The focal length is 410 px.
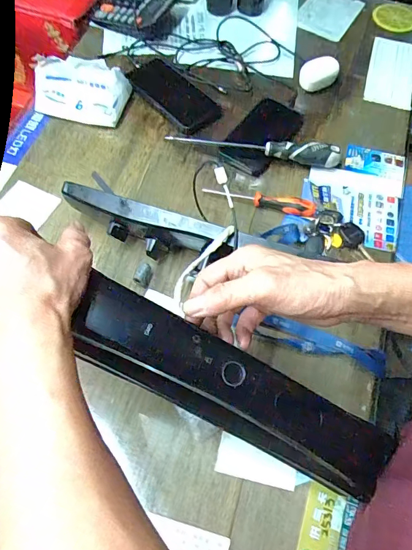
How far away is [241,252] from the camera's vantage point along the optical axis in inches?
13.15

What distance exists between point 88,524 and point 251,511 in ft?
0.941

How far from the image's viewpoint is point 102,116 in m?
0.646

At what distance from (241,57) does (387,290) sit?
0.583 metres

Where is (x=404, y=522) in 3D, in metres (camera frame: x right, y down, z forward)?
(0.144, 0.179, 0.295)

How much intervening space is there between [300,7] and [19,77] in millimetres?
638

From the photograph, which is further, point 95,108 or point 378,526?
point 95,108

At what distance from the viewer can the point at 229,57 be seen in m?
0.715

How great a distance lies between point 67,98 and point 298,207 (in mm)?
412

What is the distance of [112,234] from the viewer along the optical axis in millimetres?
513

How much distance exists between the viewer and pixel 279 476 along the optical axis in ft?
1.401

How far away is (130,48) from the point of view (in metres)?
0.757

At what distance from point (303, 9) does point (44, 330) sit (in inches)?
33.74

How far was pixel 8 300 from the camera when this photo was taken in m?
0.254

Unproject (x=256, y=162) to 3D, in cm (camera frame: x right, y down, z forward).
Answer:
(7.6, -16.8, 60.7)

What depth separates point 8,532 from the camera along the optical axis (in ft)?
0.597

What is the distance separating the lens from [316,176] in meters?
0.606

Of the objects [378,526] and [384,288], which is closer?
[384,288]

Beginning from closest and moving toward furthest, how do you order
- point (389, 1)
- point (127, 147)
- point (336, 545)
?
point (336, 545)
point (127, 147)
point (389, 1)

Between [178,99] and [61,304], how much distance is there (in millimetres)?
511

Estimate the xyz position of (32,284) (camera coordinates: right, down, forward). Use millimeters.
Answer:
(-112, 6, 263)

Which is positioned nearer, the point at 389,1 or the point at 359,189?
the point at 359,189

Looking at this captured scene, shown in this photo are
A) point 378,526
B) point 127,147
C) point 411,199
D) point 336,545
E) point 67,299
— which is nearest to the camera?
point 67,299
